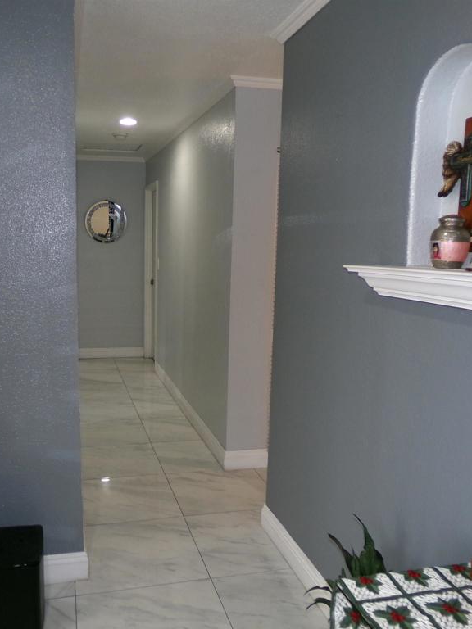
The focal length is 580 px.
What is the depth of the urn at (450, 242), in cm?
162.5
